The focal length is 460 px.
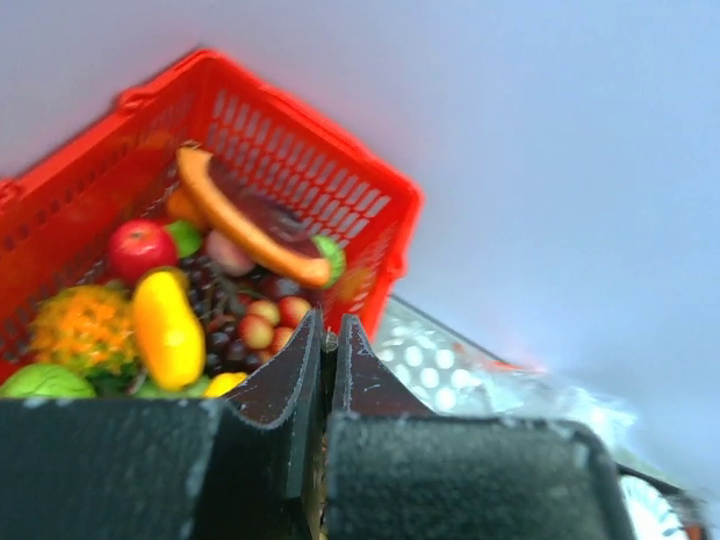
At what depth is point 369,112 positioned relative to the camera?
1.803 ft

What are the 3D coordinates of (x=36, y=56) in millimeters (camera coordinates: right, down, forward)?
(-214, -142, 296)

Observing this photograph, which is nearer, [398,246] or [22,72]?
[22,72]

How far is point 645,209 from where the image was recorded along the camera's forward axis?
1.742 ft

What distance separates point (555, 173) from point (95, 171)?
492 millimetres

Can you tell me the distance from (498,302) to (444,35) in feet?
1.346

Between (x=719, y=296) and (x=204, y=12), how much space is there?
71.6 centimetres

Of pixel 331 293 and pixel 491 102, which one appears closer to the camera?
pixel 491 102

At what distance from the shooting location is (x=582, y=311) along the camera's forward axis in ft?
2.222

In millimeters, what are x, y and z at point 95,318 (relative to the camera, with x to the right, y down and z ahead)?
(-255, 47, 432)

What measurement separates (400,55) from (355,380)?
0.477m

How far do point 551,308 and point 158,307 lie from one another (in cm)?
54.8

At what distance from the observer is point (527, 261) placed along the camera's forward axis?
25.23 inches

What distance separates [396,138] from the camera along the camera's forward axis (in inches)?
22.25

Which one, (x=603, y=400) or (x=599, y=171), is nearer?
(x=599, y=171)

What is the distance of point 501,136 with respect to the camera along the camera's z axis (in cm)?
52.2

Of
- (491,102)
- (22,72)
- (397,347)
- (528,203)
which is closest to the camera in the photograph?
(22,72)

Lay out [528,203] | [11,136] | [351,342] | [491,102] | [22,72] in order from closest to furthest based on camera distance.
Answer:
[351,342] < [22,72] < [11,136] < [491,102] < [528,203]

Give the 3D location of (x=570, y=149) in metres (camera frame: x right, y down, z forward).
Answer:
(0.236, -0.135, 0.507)

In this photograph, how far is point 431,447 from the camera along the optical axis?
32mm

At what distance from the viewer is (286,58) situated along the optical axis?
0.533 meters

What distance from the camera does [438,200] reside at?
2.014 feet

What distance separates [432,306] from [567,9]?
0.473 metres
